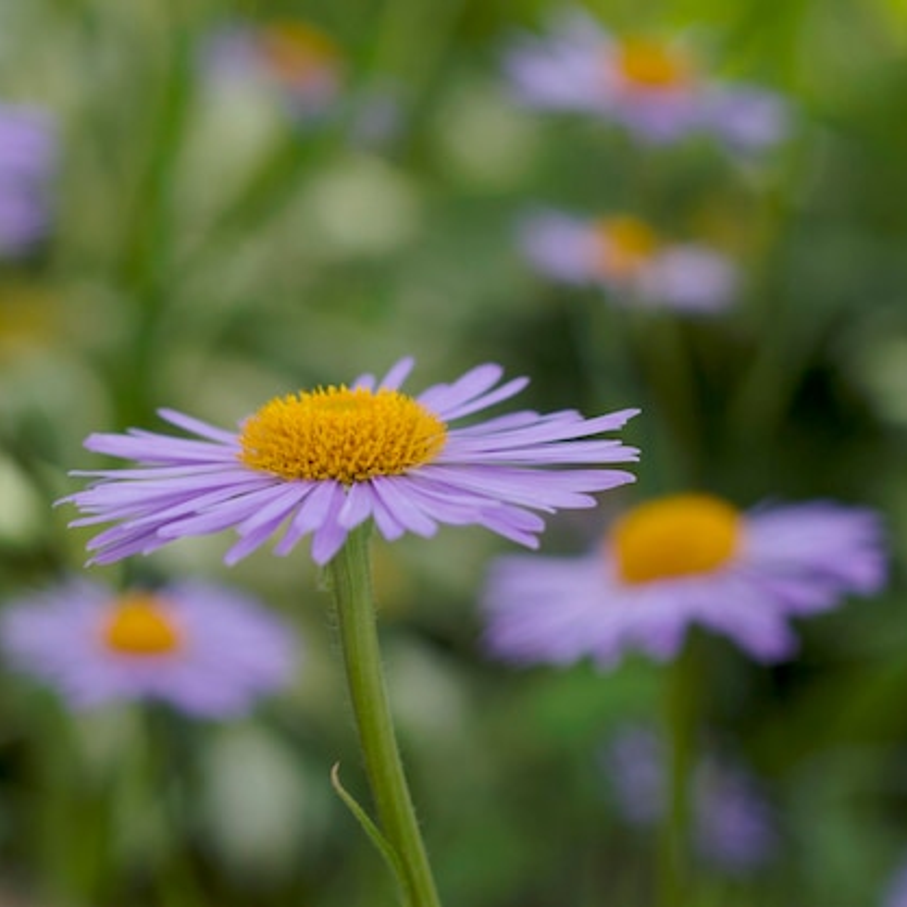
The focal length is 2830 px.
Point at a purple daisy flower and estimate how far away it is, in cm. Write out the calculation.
Location: (353, 468)
Opposite edges: (66, 499), (636, 451)
Span in pixels = √((636 - 66)² + (499 - 451)²) = 572 px
True span ≈ 4.3 cm
Depth = focal length × true span / span in pixels = 2830 × 4.3 / 572 = 21.3 cm
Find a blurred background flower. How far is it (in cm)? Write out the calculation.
Location: (684, 581)
Opposite edges: (488, 616), (884, 547)
Span in pixels = √((884 - 488)² + (616 - 547)²) = 402 px
True span ≈ 4.5 cm
Depth = focal length × true span / span in pixels = 2830 × 4.5 / 402 = 31.7 cm
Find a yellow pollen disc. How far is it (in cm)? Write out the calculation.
Location: (342, 436)
Opposite edges: (242, 438), (444, 431)
Span in pixels = √((444 - 242)² + (438 - 431)²) = 202 px
True span ≈ 1.6 cm
Depth = focal length × true span / span in pixels = 2830 × 1.6 / 202 = 22.4 cm
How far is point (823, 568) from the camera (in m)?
0.308
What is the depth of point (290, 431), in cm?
21.7
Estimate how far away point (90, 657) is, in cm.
34.3
